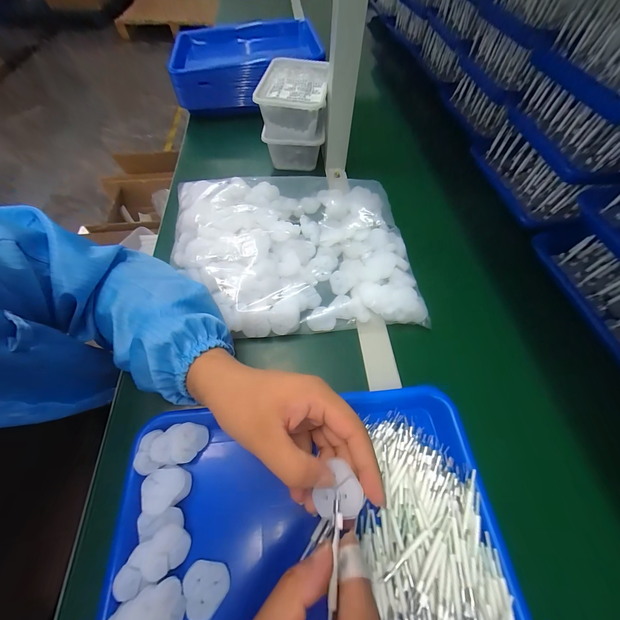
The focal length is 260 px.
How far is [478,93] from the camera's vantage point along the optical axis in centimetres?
59.6

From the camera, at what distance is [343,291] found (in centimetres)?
37.5

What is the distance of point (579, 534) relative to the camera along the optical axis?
0.537 metres

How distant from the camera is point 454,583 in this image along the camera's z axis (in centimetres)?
21.0

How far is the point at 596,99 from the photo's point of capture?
362 millimetres

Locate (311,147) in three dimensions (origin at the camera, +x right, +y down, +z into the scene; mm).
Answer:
(3, -295, 473)

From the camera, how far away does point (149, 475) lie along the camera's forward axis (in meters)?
0.247

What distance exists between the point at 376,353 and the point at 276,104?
0.414 meters

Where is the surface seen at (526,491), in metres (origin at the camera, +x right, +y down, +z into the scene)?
(0.519, 0.435, 0.625)

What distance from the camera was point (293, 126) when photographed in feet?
1.455

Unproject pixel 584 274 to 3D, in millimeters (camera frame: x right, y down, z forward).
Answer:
(405, -53, 385)

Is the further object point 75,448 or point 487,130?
point 487,130

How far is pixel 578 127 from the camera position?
386 mm

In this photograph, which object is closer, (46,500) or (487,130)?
(46,500)

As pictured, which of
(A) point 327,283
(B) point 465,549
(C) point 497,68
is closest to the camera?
(B) point 465,549

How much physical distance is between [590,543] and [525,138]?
80.2 centimetres

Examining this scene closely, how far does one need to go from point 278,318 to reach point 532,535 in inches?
30.33

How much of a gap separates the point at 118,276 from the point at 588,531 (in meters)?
0.950

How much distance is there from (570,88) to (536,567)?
35.45 inches

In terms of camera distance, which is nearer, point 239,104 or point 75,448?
point 75,448

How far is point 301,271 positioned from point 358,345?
131 millimetres

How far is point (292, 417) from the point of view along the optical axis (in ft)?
0.647

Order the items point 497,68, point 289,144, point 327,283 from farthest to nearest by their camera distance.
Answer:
1. point 497,68
2. point 289,144
3. point 327,283
